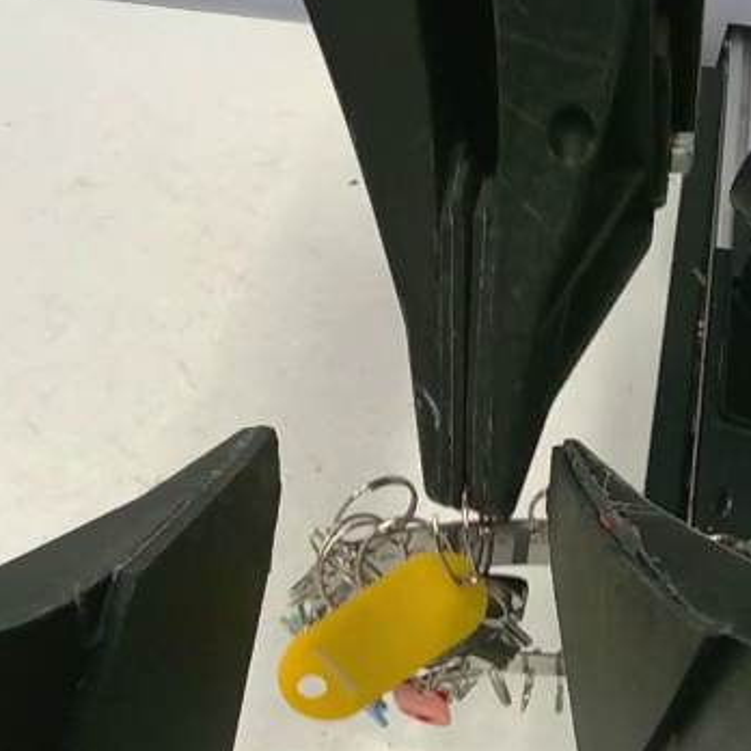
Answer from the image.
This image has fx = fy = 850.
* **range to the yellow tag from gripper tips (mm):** 46
